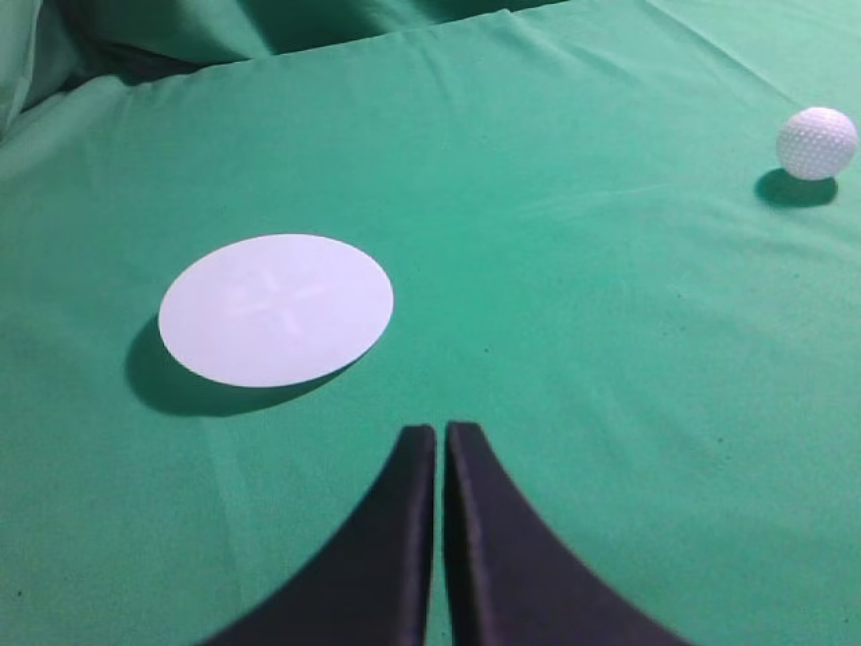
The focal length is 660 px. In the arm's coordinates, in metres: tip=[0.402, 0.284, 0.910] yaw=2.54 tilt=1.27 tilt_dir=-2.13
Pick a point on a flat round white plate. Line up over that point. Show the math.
Flat round white plate: pixel (276, 307)
Going straight down, the gripper lands: below the picture
Gap right in the picture ≈ -0.098 m
Gap up in the picture ≈ 0.191 m
Picture right, in the arm's axes = (cos(yaw), sin(yaw)) = (cos(2.54), sin(2.54)) = (-0.824, 0.566)
Picture up, in the arm's axes = (-sin(yaw), cos(yaw)) = (-0.566, -0.824)
Move = gap right · picture right + gap up · picture up = -0.098 · (-0.824, 0.566) + 0.191 · (-0.566, -0.824) = (-0.027, -0.213) m
Goal = tip + move = (0.402, 0.284) + (-0.027, -0.213) = (0.375, 0.071) m
Distance to move = √((-0.027)² + (-0.213)²) = 0.215 m
Lined up before moving (within 0.02 m)? 0.215 ≥ 0.02, so no
